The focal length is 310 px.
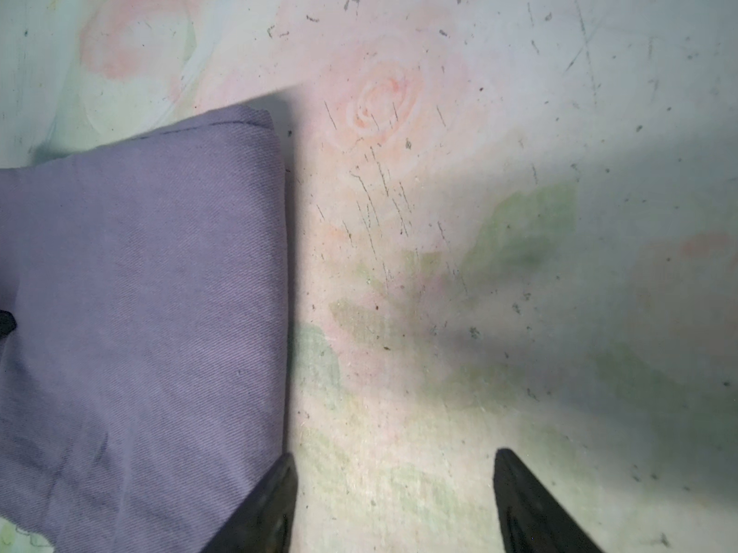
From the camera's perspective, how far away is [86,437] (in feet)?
0.689

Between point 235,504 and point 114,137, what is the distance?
0.907ft

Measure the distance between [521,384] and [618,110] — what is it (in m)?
0.104

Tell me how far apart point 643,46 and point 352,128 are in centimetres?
12.2

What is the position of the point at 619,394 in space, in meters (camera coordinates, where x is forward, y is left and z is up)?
(0.107, -0.092, -0.040)

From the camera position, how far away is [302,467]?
16.8 centimetres

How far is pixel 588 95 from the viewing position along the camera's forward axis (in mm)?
117

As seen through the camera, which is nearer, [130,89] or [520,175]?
[520,175]

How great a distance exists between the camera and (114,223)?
0.207 meters

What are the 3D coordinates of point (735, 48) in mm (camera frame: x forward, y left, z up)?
(98, -123, 71)

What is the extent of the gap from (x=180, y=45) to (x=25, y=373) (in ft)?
0.836

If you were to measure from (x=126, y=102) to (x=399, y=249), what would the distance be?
0.262 meters

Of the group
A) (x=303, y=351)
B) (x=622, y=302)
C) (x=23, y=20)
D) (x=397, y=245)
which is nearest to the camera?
(x=622, y=302)

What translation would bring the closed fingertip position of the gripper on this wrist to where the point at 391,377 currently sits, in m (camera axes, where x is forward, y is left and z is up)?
(0.054, -0.005, 0.008)

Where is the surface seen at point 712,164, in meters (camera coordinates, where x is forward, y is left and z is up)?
(0.099, -0.117, 0.035)

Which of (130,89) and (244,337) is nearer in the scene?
(244,337)

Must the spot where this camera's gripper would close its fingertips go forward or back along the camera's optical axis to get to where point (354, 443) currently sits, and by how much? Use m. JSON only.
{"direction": "forward", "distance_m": 0.062}

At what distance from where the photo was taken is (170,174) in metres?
0.184

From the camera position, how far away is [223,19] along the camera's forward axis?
21.4 centimetres

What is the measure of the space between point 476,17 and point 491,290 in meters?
0.113

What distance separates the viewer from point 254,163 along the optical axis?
0.159 metres

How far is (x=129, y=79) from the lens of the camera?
26.2cm

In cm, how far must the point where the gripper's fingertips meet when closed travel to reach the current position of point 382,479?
6.6

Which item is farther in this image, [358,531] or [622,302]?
[358,531]

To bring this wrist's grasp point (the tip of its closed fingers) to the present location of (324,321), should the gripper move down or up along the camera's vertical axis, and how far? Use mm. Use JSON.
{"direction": "up", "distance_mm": 30}

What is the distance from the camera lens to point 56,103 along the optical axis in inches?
12.49

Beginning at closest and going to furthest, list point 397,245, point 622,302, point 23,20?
point 622,302
point 397,245
point 23,20
